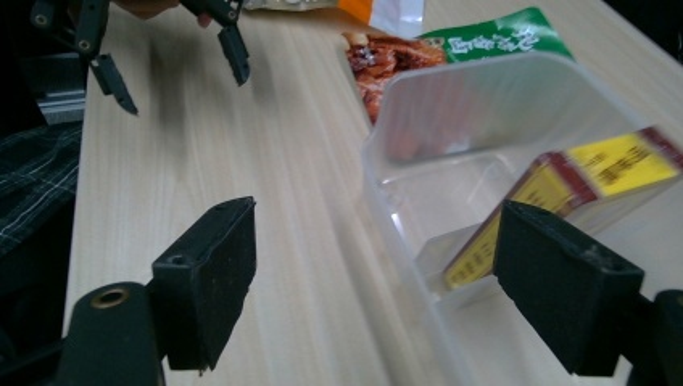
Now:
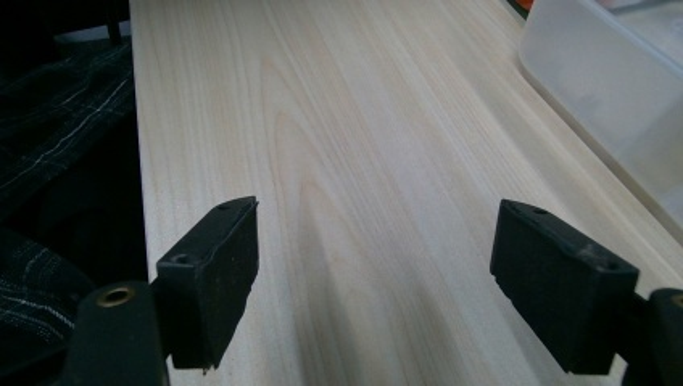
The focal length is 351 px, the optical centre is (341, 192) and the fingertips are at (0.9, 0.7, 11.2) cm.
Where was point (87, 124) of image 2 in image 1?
[45, 200]
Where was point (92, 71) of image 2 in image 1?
[59, 145]
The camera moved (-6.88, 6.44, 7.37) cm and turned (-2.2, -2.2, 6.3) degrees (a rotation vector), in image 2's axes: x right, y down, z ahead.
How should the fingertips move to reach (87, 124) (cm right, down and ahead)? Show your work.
In image 1: (45, 200)
Lens distortion: small
Corrected for the turn = (45, 200) rotated by (2.2, 2.2, -6.3) degrees = (70, 217)
Parallax in y = 217 - 124 = 93 px
Pixels from centre = 217 - 192 = 25 px
Depth = (focal length · move down - pixels from centre · move ahead) / parallax = (351 · 6.44 - 25 · 7.37) / 93 = (2260.44 - 184.25) / 93 = 2076.19 / 93 = 22.3 cm
Right of the camera = (x - centre x) · depth / focal length = (87 - 341) · 22.3 / 351 = -16.1 cm
Down from the camera = (y - centre y) · depth / focal length = (124 - 192) · 22.3 / 351 = -4.3 cm
Offset = (right, down, depth) - fingertips = (-16.1, -4.3, 22.3) - (0.9, 0.7, 11.2) = (-17.0, -5.0, 11.1) cm
Would closing now pinch that exact spot? no
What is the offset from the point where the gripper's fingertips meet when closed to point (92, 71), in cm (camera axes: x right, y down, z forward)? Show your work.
In image 1: (59, 145)
Lens distortion: small
Corrected for the turn = (59, 145) rotated by (2.2, 2.2, -6.3) degrees = (75, 163)
Parallax in y = 163 - 71 = 92 px
Pixels from centre = 163 - 192 = -29 px
Depth = (focal length · move down - pixels from centre · move ahead) / parallax = (351 · 6.44 - (-29) · 7.37) / 92 = (2260.44 - (-213.73)) / 92 = 2474.17 / 92 = 26.9 cm
Right of the camera ≈ -19.3 cm
Down from the camera ≈ -9.4 cm
Offset = (right, down, depth) - fingertips = (-19.3, -9.4, 26.9) - (0.9, 0.7, 11.2) = (-20.2, -10.1, 15.7) cm
Would closing now pinch that exact spot? no
